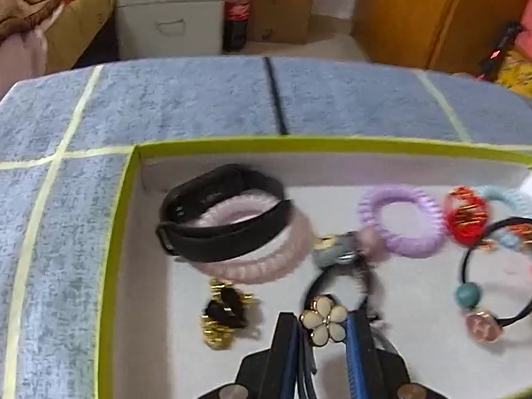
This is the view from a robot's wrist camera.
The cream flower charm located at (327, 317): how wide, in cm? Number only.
1.4
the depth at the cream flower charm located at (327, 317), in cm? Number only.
11.7
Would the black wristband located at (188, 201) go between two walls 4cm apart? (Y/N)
N
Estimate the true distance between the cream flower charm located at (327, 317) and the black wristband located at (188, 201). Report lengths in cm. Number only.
9.7
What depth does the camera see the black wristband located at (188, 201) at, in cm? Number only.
17.3
